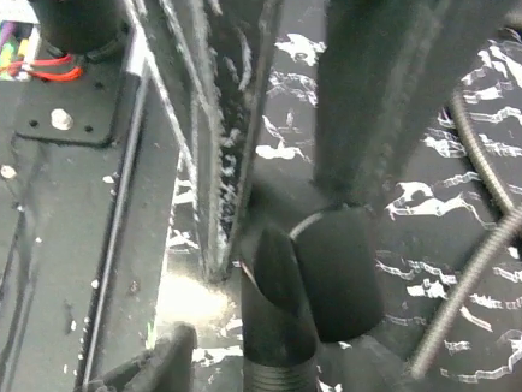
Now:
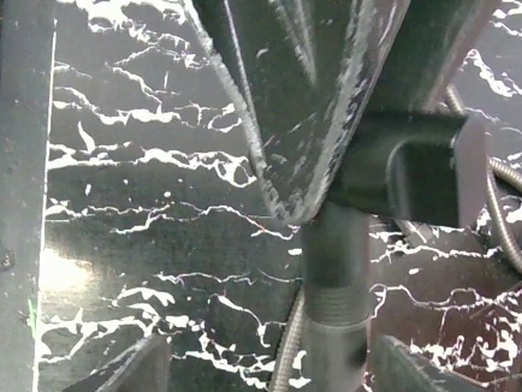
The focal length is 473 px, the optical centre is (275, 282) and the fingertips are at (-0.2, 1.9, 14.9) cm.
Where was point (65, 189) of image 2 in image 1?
[188, 222]
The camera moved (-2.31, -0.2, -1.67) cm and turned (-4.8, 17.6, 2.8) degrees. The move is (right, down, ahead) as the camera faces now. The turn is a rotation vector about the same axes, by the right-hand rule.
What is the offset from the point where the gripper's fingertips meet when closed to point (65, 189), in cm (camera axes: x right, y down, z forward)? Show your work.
Match in image 1: (188, 222)
Lens distortion: small
With the camera's turn undone = (188, 222) rotated by (4.8, -17.6, -2.8) degrees = (16, 180)
Parallax in x = 16 - 65 = -49 px
Pixels from centre = 16 - 275 = -259 px
Depth = (focal length * move right - pixels from centre * move ahead) / parallax = (473 * (-2.31) - (-259) * (-1.67)) / (-49) = (-1092.63 - 432.53) / (-49) = -1525.16 / (-49) = 31.1 cm
Right of the camera ≈ -13.9 cm
Down from the camera ≈ -6.2 cm
From the fingertips = (right, down, depth) - fingertips = (-13.9, -6.2, 31.1) - (-0.2, 1.9, 14.9) = (-13.7, -8.1, 16.2) cm
Between the fingers? no
